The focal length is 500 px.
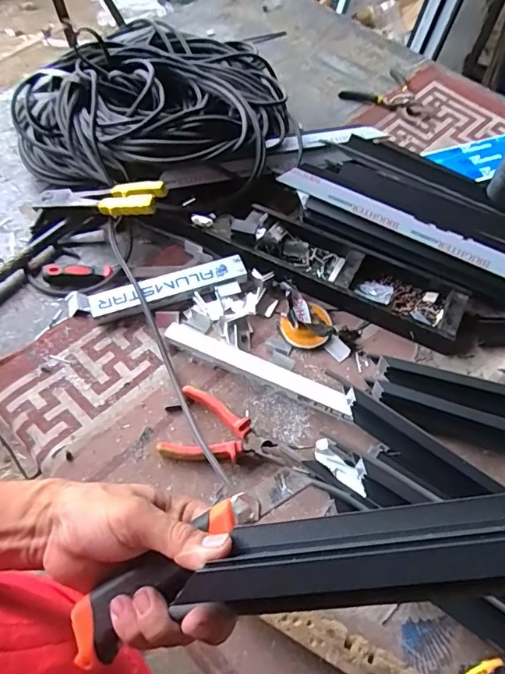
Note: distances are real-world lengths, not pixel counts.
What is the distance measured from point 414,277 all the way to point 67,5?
82.38 inches

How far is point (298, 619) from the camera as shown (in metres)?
0.531

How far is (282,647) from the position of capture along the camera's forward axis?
546 mm

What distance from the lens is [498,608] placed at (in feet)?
1.740

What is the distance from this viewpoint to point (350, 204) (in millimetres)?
801

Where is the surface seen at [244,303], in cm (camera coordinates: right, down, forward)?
(-1.3, -5.2, 76.7)

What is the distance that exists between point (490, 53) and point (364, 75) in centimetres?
125.7

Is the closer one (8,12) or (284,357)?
(284,357)

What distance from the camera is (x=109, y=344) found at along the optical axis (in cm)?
73.0

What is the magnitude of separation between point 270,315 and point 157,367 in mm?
190

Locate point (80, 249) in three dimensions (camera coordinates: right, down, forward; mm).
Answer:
(-281, -143, 814)

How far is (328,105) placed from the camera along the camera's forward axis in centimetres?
104.3

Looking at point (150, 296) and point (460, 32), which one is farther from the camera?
point (460, 32)

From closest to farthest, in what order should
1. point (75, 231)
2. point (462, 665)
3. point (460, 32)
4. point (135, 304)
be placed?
point (462, 665) < point (135, 304) < point (75, 231) < point (460, 32)

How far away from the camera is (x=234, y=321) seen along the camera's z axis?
0.753 meters

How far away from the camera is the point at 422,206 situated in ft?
2.837

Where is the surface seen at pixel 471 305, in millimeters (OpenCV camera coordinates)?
(346, -50, 787)

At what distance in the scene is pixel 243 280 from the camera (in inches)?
30.67

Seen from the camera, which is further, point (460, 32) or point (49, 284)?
point (460, 32)

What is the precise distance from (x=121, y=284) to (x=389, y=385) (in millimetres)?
422

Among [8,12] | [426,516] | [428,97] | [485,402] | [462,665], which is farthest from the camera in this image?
[8,12]

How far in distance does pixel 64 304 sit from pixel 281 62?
74.7 centimetres

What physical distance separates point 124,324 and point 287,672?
490 mm
